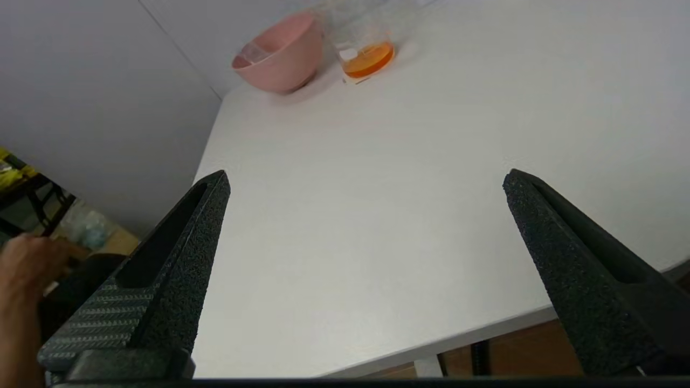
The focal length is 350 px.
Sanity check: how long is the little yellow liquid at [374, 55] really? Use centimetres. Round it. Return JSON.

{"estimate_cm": 7}

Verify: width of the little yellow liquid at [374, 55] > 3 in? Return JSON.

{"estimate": false}

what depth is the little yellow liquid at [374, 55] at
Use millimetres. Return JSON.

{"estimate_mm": 454}

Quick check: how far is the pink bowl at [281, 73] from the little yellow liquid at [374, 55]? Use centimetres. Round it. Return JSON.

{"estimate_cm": 14}

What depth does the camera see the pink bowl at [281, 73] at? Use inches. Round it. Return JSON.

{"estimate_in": 20}

